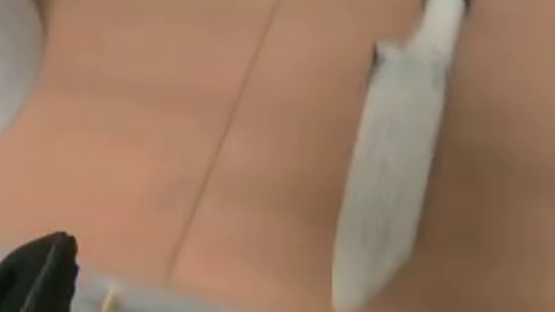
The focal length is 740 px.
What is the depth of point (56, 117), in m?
0.41
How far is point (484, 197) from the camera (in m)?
0.37
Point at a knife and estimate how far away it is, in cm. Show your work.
Position in the image: (406, 114)
Edges: (366, 96), (442, 114)
Size in pixels = √((442 − 366)² + (114 − 96)²) = 78 px
Real size ≈ 4.1 cm
Distance = focal length × real size / size in pixels = 740 × 4.1 / 78 = 38.9 cm
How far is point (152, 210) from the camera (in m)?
0.38
